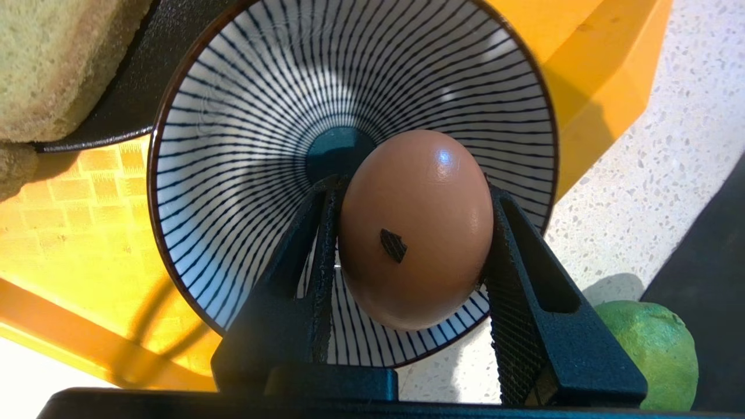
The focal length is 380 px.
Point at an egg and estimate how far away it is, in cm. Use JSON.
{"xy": [416, 230], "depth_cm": 8.9}
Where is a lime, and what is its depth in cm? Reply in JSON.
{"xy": [654, 350], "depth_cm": 18.4}
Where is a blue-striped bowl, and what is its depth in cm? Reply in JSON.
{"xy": [244, 146], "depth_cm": 11.4}
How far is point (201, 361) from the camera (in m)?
0.17
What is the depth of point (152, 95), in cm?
12.0
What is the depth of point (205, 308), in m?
0.10
